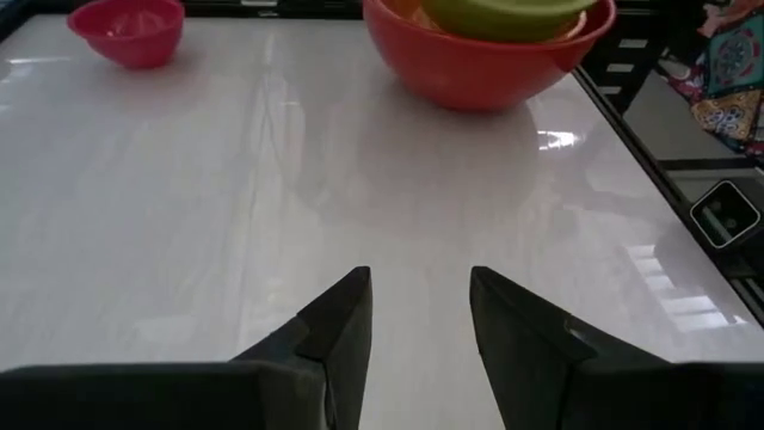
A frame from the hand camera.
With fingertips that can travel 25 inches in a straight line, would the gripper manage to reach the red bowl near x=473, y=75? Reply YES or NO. YES
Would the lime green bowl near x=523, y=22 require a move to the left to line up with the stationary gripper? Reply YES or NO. YES
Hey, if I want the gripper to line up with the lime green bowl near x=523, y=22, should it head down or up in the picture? up
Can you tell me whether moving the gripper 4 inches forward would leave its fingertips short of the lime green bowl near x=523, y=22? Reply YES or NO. YES
